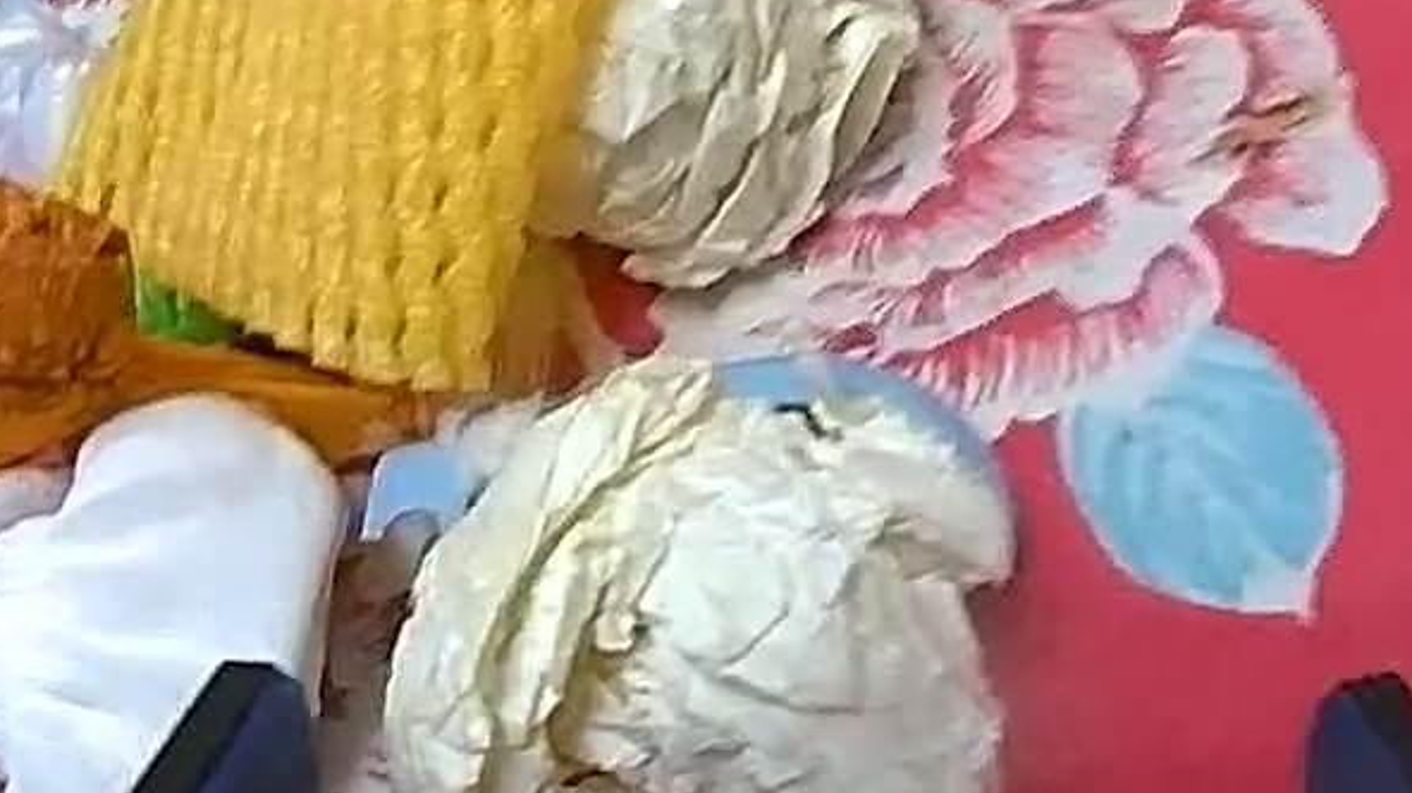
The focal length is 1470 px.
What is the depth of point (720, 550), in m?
0.123
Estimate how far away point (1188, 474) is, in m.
0.170
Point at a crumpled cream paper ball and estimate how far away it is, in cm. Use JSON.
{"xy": [696, 636], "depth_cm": 12.1}
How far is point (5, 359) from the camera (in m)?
0.141
